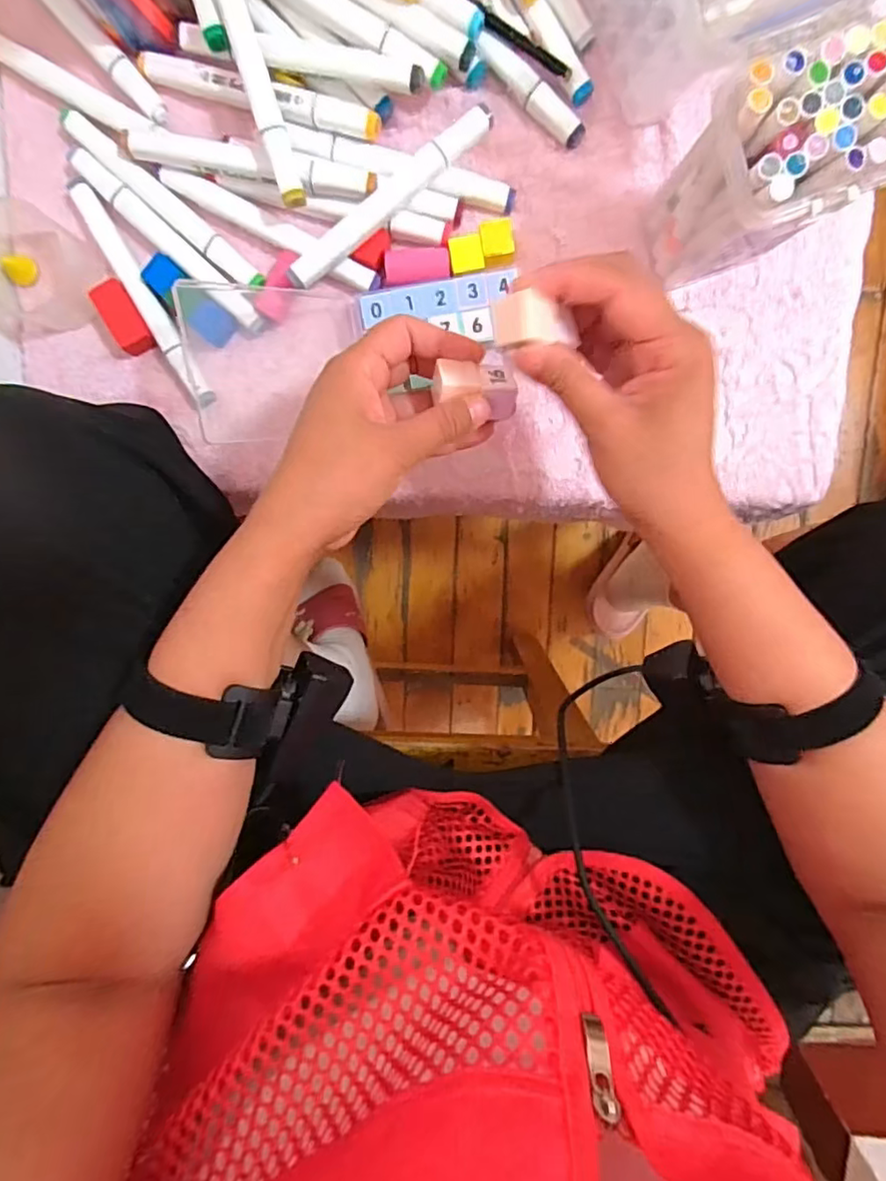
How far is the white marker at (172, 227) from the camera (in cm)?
37.5
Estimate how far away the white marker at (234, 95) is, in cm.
35.7
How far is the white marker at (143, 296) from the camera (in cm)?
38.7
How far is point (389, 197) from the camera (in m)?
0.352
